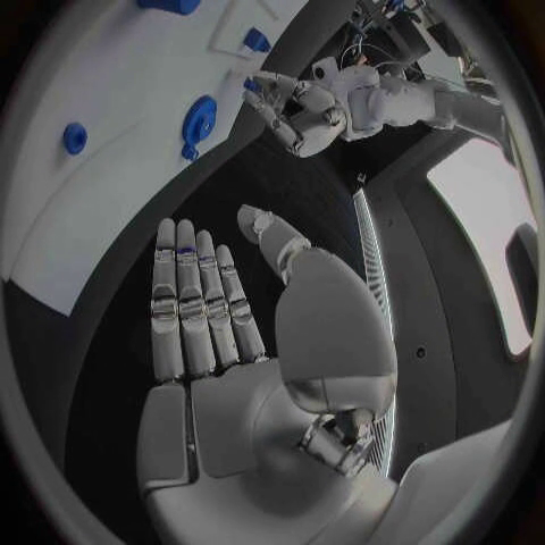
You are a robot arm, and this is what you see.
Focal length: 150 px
How much farther off is the spot at pixel [383, 221] than the spot at pixel [193, 128]?
(A) 5.2 ft
(B) 11.1 ft
(C) 2.4 ft
=> (A) 5.2 ft
How much farther off is the spot at pixel [318, 172] than the spot at pixel [329, 234]?
(A) 1.0 ft
(B) 0.5 ft
=> (A) 1.0 ft
How much farther off is the spot at pixel [377, 240] than the spot at pixel [220, 135]?
(A) 4.8 ft
(B) 1.0 ft
(C) 2.2 ft
(D) 10.6 ft
=> (A) 4.8 ft
How far does the spot at pixel [193, 128] sit from the spot at pixel [318, 172]?
(A) 6.7 ft
(B) 3.1 ft
(C) 1.5 ft
=> (A) 6.7 ft
What is the direct line distance between the spot at pixel [329, 234] and the spot at pixel [315, 210]?
(A) 0.6 ft
(B) 0.8 ft
(C) 1.2 ft
=> (B) 0.8 ft
Range to the spot at pixel [315, 210]?
(A) 6.8 ft
(B) 14.1 ft
(C) 4.7 ft
(D) 9.8 ft
=> (C) 4.7 ft
Can you measure the spot at pixel [383, 221] to the spot at pixel [377, 240]?
(A) 0.4 ft
(B) 1.7 ft
(C) 0.8 ft
=> (C) 0.8 ft
